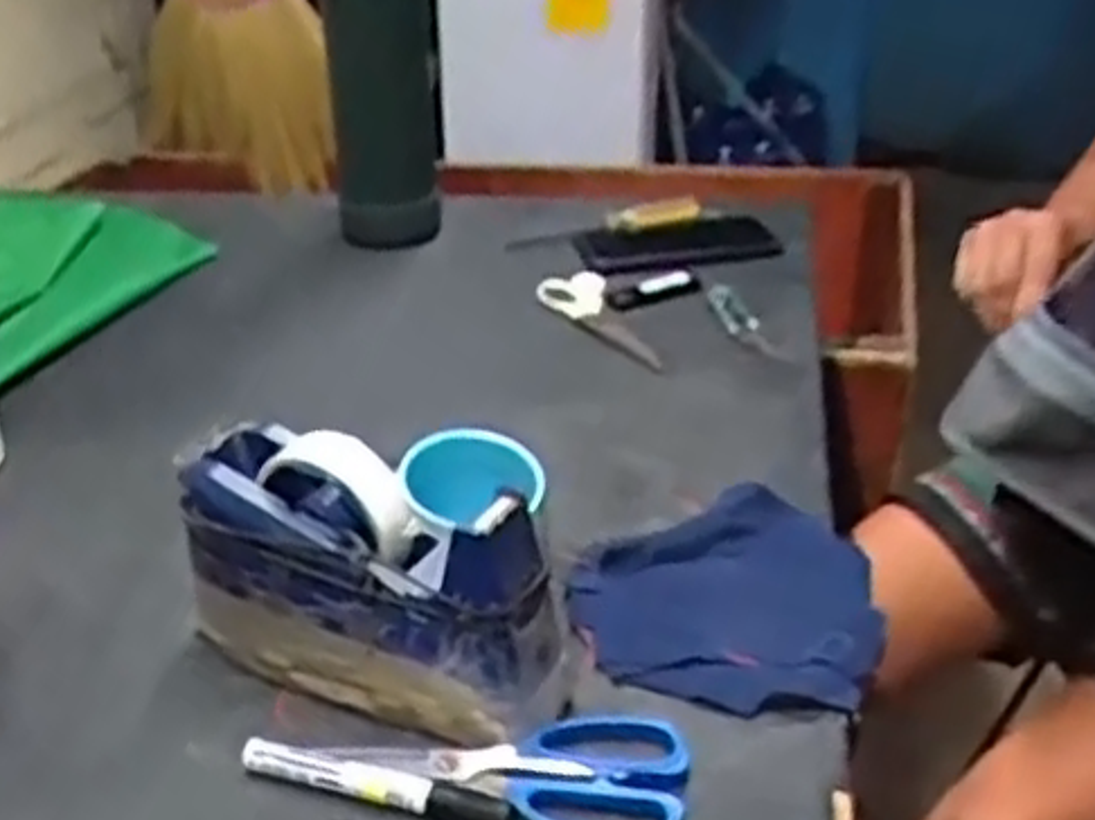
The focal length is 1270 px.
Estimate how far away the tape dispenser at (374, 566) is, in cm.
63.2
